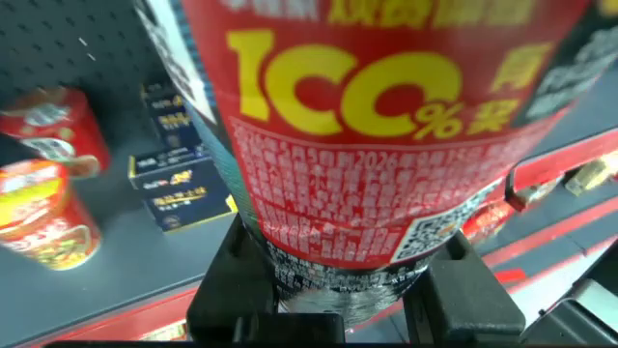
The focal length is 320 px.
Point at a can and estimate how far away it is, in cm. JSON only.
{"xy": [48, 227], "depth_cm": 30.7}
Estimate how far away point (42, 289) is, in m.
0.346
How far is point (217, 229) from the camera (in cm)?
40.4
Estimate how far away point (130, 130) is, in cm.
50.8
